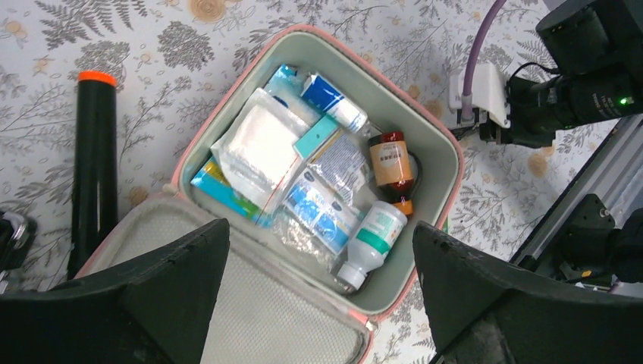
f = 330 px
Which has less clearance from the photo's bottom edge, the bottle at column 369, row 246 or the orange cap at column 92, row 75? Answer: the bottle
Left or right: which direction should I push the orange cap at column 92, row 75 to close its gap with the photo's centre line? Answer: right
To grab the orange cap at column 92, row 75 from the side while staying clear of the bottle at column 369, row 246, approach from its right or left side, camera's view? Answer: left
